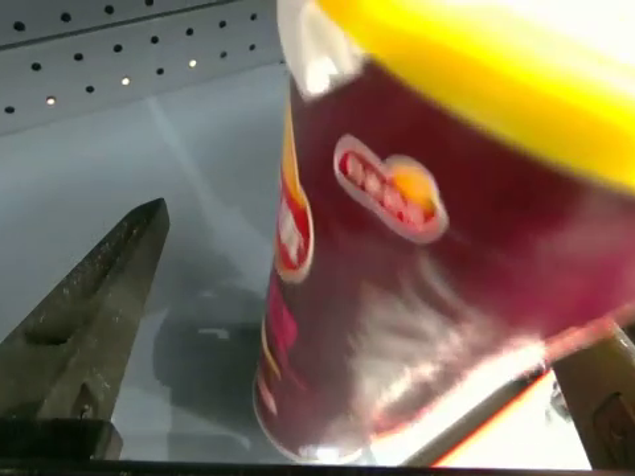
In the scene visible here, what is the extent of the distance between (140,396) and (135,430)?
1.5 cm

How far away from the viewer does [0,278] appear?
218 mm

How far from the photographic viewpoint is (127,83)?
29.7cm

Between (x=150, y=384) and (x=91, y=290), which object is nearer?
(x=91, y=290)

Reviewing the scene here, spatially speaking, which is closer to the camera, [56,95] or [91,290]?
[91,290]

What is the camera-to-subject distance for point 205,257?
0.246m

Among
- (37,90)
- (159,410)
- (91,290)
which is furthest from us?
(37,90)

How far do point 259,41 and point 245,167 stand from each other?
0.364 feet

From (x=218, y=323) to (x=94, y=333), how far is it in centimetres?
14.7

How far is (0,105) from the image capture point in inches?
10.28

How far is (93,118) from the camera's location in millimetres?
290

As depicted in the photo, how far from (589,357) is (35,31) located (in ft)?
1.003

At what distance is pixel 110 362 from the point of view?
90 millimetres

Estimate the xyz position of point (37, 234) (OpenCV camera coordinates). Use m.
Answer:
(-0.156, -0.002, 0.235)

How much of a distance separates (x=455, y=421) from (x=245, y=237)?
0.494ft

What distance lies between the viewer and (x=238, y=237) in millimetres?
257

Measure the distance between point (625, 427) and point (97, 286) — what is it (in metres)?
0.106

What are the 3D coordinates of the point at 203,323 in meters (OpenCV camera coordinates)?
(-0.060, 0.045, 0.225)

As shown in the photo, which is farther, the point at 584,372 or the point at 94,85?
the point at 94,85

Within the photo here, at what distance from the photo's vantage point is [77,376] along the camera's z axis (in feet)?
0.249

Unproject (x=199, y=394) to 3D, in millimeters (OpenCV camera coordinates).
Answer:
(-57, 76, 206)

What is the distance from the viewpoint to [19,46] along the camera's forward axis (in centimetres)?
24.5

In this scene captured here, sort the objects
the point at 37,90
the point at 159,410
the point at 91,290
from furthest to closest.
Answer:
the point at 37,90 → the point at 159,410 → the point at 91,290
